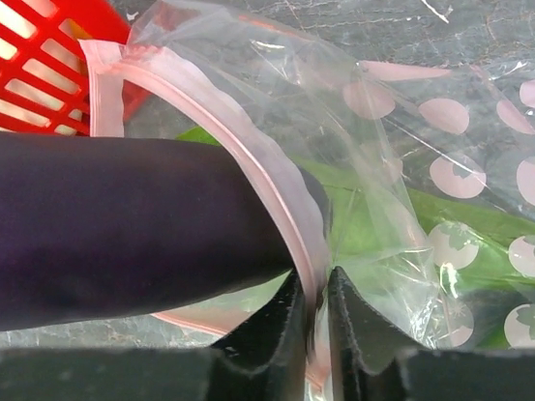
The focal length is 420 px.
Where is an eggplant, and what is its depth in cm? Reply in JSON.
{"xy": [77, 228], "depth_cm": 8.9}
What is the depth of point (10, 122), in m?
0.241
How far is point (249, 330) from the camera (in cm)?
8.9
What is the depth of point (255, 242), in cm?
12.4
